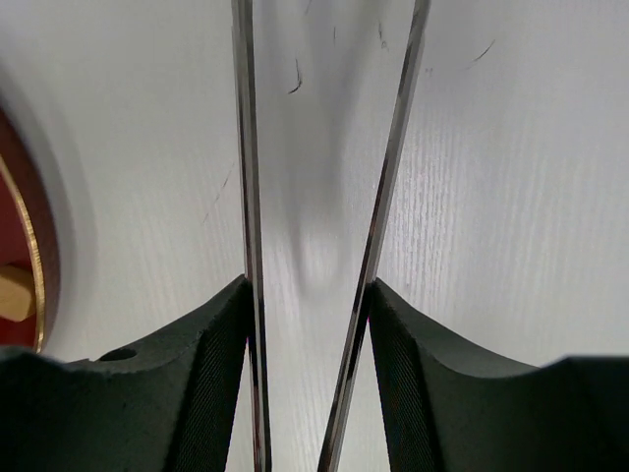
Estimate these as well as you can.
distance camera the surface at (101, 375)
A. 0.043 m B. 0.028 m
A
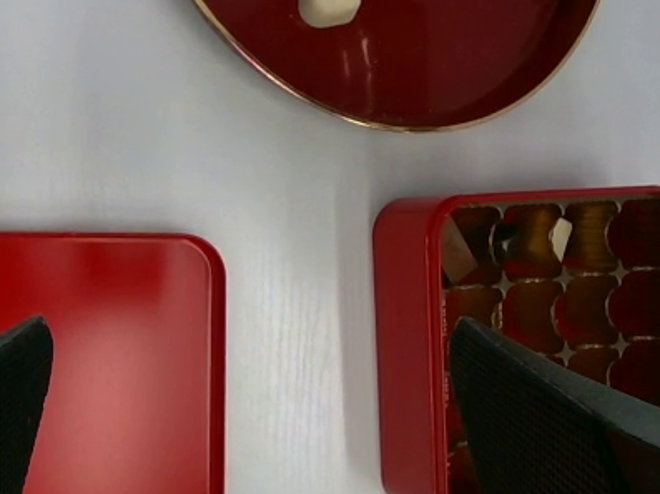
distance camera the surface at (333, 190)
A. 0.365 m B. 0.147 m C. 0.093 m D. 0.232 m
A
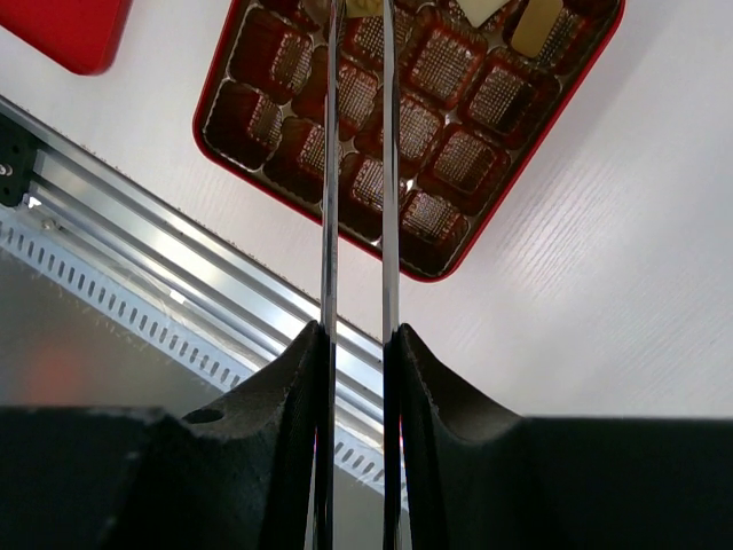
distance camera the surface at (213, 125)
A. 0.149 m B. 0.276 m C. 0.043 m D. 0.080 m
B
